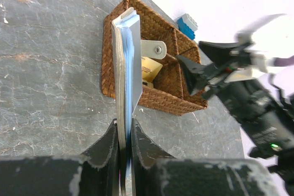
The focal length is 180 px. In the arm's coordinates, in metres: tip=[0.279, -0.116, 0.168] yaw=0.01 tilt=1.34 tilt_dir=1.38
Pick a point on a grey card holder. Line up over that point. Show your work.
Grey card holder: at (128, 62)
Where the gripper would land: (56, 145)
Offset right in the image ≈ -0.039 m (as if seen from straight overhead; perspective puts the point's pixel right of the landing spot)
Offset up in the image ≈ 0.016 m
Image right, in the arm's axes = (cos(yaw), sin(yaw)) = (cos(0.01), sin(0.01)) = (1.000, 0.010)
Image up, in the arm's axes = (-sin(yaw), cos(yaw)) = (-0.010, 1.000)
Move = offset right · image right + offset up · image up = -0.039 · (1.000, 0.010) + 0.016 · (-0.010, 1.000) = (-0.039, 0.016) m
Target = tip + move = (0.279, -0.116) + (-0.039, 0.016) = (0.240, -0.100) m
Distance to move = √((-0.039)² + 0.016²) = 0.042 m
Lined up before moving (within 0.02 m)? 0.042 ≥ 0.02, so no
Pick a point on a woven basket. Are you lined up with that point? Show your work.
Woven basket: at (165, 100)
Where the gripper would land: (56, 145)
Offset right in the image ≈ 0.186 m
Offset up in the image ≈ 0.099 m
Image right, in the arm's axes = (cos(yaw), sin(yaw)) = (cos(0.01), sin(0.01)) = (1.000, 0.010)
Image up, in the arm's axes = (-sin(yaw), cos(yaw)) = (-0.010, 1.000)
Move = offset right · image right + offset up · image up = 0.186 · (1.000, 0.010) + 0.099 · (-0.010, 1.000) = (0.185, 0.101) m
Target = tip + move = (0.279, -0.116) + (0.185, 0.101) = (0.464, -0.015) m
Distance to move = √(0.185² + 0.101²) = 0.211 m
Lined up (within 0.02 m)? 0.211 ≥ 0.02, so no
